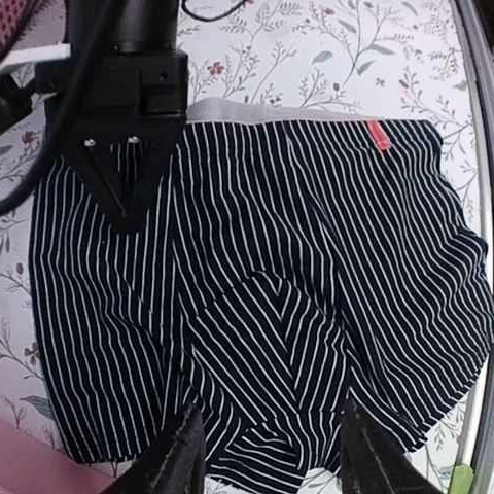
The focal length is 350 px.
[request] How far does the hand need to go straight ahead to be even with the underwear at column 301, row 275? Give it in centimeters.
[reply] 12.4 cm
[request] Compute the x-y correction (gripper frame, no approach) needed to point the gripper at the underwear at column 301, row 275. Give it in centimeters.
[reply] right by 1.7 cm / down by 2.4 cm
